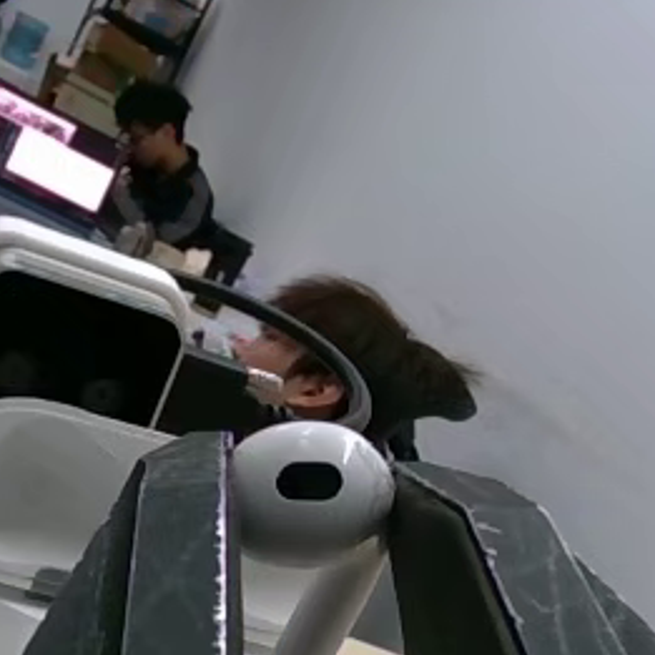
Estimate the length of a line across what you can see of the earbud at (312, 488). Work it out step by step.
Physical size: about 1.4 cm
Edges: (312, 422), (312, 565)
Size in the image = 565 - 422 = 143 px
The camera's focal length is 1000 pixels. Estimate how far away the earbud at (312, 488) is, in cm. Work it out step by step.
Depth = focal length * physical size / size in the image = 1000 * 1.4 / 143 = 9.8 cm
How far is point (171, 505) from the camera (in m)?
0.079
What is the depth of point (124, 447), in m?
0.188
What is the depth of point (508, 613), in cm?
6.8
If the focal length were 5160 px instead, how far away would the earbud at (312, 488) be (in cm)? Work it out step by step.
Depth = focal length * physical size / size in the image = 5160 * 1.4 / 143 = 50.5 cm
